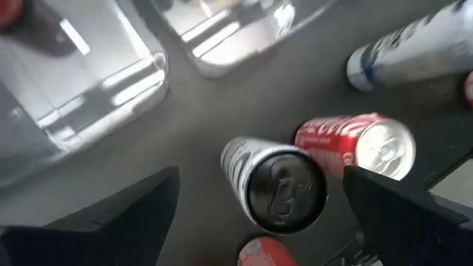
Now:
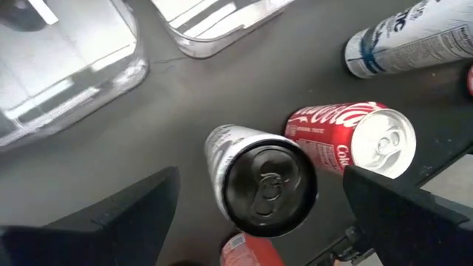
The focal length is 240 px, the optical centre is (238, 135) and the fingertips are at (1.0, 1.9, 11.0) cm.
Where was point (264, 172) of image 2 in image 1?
[281, 178]
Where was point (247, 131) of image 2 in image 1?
[262, 143]
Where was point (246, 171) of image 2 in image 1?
[266, 177]
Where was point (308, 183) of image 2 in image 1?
[319, 187]
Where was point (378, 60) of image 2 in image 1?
[376, 75]
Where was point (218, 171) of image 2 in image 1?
[240, 178]
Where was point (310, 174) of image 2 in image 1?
[320, 178]
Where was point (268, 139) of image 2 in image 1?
[283, 149]
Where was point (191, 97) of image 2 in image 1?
[204, 112]
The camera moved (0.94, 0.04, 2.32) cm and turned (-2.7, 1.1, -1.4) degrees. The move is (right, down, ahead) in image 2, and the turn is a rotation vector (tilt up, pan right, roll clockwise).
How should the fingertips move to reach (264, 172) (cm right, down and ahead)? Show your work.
Same point in image 1: (281, 178)
Lens distortion: small
Without the rotation = (281, 178) rotated by (2.7, -1.1, 1.4) degrees = (275, 167)
Disparity in x = 275 - 264 = 11 px
Pixels from centre = 275 - 238 = 37 px
Depth = (focal length * move right - pixels from centre * move ahead) / disparity = (240 * 0.94 - 37 * 2.32) / 11 = (225.6 - 85.84) / 11 = 139.76 / 11 = 12.7 cm
Right of the camera = (x - centre x) * depth / focal length = (264 - 238) * 12.7 / 240 = 1.4 cm
Down from the camera = (y - centre y) * depth / focal length = (172 - 135) * 12.7 / 240 = 2.0 cm
Offset = (right, down, depth) - fingertips = (1.4, 2.0, 12.7) - (1.0, 1.9, 11.0) = (0.4, 0.1, 1.7) cm
Between the fingers? no
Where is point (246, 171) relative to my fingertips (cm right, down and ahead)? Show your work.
Same point in image 1: (266, 177)
Lens distortion: small
Without the rotation = (266, 177) rotated by (2.7, -1.1, 1.4) degrees = (260, 166)
Disparity in x = 260 - 246 = 14 px
Pixels from centre = 260 - 238 = 22 px
Depth = (focal length * move right - pixels from centre * move ahead) / disparity = (240 * 0.94 - 22 * 2.32) / 14 = (225.6 - 51.04) / 14 = 174.56 / 14 = 12.5 cm
Right of the camera = (x - centre x) * depth / focal length = (246 - 238) * 12.5 / 240 = 0.4 cm
Down from the camera = (y - centre y) * depth / focal length = (171 - 135) * 12.5 / 240 = 1.9 cm
Offset = (right, down, depth) - fingertips = (0.4, 1.9, 12.5) - (1.0, 1.9, 11.0) = (-0.6, 0.0, 1.5) cm
Between the fingers? maybe
